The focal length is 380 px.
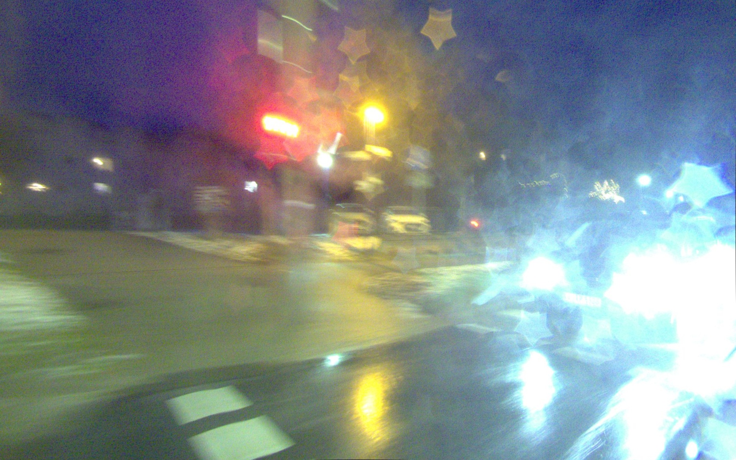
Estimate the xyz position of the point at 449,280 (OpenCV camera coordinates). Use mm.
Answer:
(1877, 1148, 8278)

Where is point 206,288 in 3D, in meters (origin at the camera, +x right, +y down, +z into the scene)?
(-3.02, 1.17, 7.32)

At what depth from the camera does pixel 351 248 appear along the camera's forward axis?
1409cm

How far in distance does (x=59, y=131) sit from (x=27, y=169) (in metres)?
4.88

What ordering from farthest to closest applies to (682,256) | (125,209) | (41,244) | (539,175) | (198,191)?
(539,175), (125,209), (198,191), (41,244), (682,256)

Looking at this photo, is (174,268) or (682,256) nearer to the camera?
(682,256)

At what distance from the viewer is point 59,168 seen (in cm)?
3973

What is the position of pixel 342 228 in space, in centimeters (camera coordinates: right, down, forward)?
(-89, 13, 1613)

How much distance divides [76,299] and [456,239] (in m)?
12.3

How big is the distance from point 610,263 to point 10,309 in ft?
27.7

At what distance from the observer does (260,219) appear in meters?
45.3

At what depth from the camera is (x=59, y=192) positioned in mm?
39914

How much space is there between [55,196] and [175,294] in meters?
43.6

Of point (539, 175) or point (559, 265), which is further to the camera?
point (539, 175)

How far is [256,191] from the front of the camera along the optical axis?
54755mm

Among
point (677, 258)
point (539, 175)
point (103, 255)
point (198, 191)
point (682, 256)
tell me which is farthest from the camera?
point (539, 175)

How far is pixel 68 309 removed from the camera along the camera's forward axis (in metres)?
5.69

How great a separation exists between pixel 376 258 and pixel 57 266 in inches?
335

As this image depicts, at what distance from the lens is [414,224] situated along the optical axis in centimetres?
1619

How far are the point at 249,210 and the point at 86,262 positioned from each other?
41.6 meters

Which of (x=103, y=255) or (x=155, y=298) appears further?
(x=103, y=255)

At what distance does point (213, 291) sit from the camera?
7.08m

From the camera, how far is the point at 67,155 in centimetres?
4039
